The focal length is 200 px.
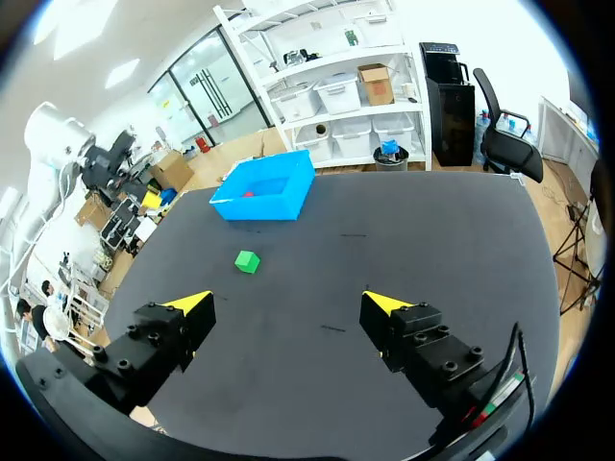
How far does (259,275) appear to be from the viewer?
0.36 meters

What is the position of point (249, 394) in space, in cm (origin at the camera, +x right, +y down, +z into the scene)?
(-6.7, 24.4, 21.0)

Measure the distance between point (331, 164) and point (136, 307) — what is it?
5.208 ft

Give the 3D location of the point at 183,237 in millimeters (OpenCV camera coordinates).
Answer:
(-347, 41, 555)

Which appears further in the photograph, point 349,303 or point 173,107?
point 173,107

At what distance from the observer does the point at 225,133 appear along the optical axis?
3759 millimetres

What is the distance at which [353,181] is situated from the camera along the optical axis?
1.428 feet

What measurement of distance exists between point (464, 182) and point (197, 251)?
642mm

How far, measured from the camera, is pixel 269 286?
0.33m

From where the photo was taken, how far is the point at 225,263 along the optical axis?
1.349ft

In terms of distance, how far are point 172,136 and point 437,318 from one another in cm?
553.3

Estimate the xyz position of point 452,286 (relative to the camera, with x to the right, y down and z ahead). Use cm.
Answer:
(21.3, 8.6, 20.9)

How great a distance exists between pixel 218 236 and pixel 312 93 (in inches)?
49.22

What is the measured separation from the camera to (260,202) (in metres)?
0.41

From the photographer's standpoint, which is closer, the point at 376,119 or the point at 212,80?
the point at 376,119

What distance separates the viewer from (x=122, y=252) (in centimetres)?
270.5

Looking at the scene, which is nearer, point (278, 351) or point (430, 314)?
point (430, 314)

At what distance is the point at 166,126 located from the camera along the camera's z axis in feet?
12.75

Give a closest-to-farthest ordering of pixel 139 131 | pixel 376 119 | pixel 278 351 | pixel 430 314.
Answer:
pixel 430 314
pixel 278 351
pixel 376 119
pixel 139 131

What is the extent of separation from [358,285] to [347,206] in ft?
0.56

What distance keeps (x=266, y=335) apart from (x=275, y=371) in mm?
59

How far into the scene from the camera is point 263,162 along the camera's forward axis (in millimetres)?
529

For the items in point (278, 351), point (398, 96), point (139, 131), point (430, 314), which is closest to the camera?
point (430, 314)
